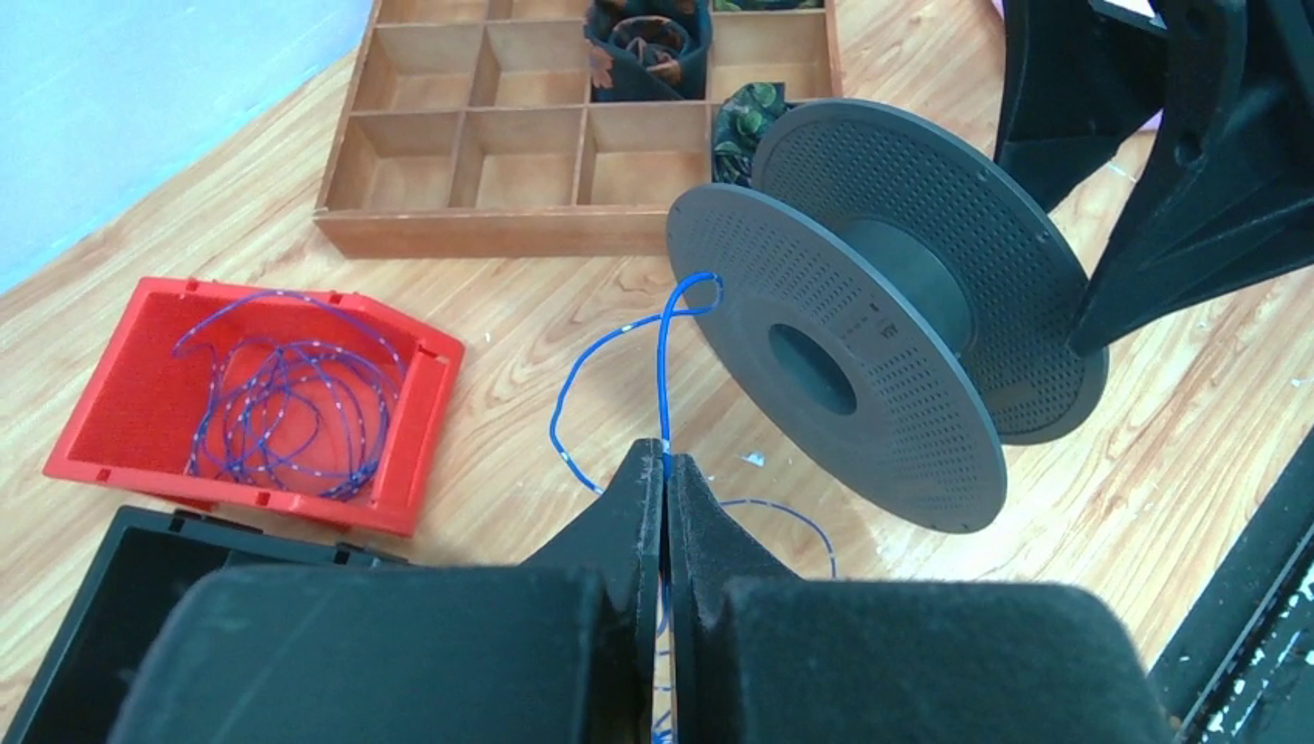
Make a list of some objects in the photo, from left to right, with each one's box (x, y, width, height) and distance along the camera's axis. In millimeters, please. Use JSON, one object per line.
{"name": "black plastic bin", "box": [3, 507, 403, 237], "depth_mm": 337}
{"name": "red plastic bin", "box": [43, 277, 422, 259], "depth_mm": 379}
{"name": "wooden compartment tray", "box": [313, 0, 528, 257], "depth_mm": 459}
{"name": "camouflage fabric roll", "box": [711, 82, 89, 106], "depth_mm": 415}

